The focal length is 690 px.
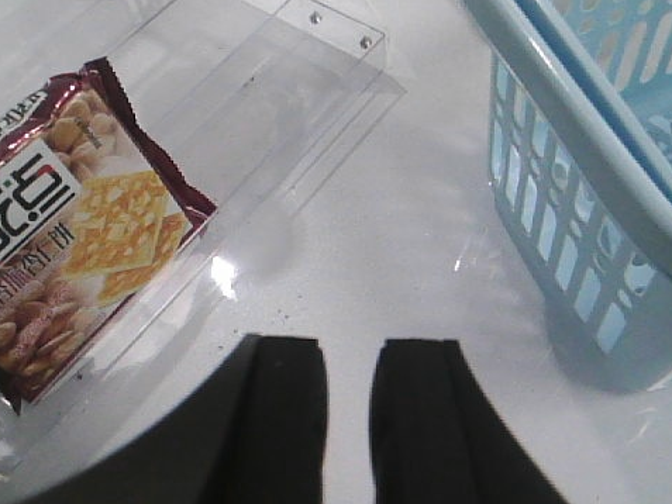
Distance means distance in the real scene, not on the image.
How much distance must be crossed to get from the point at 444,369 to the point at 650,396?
303 mm

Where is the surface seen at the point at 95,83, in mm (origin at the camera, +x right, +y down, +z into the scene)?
(-116, -81, 335)

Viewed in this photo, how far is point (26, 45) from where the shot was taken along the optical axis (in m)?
0.524

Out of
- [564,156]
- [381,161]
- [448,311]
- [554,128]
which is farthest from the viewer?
[381,161]

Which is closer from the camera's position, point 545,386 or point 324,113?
point 545,386

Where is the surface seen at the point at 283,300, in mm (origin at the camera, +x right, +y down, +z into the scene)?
(-30, 28, 407)

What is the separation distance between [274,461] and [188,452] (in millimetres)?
10

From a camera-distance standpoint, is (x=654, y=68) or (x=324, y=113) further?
(x=324, y=113)

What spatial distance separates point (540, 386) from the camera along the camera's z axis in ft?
1.218

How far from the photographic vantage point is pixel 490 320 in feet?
1.283

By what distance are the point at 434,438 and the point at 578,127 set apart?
0.554ft

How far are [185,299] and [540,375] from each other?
206mm

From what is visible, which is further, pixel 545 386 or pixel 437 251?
pixel 437 251

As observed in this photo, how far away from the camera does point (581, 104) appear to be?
0.227 metres

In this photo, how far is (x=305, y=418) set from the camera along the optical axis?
0.306 ft

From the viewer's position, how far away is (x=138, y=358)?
1.295 ft

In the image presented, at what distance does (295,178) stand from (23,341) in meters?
0.187

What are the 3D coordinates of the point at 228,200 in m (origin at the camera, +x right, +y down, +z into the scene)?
(-0.069, -0.033, 0.444)

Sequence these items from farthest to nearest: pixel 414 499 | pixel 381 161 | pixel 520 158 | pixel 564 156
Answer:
pixel 381 161 > pixel 520 158 > pixel 564 156 > pixel 414 499

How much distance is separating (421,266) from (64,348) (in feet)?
0.661

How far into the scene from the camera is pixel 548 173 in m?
0.313

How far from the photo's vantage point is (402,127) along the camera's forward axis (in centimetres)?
46.4

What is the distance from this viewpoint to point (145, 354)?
396 millimetres
